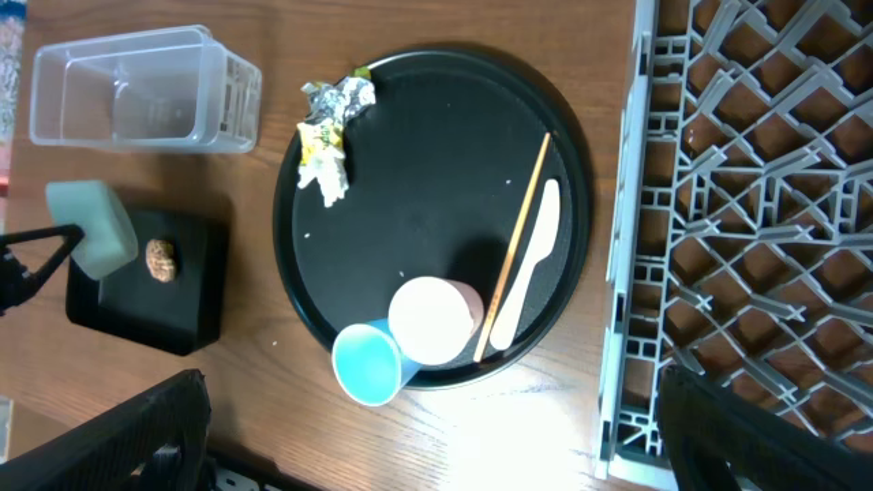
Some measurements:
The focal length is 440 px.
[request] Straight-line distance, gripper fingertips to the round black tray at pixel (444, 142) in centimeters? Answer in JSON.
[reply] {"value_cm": 40.7}
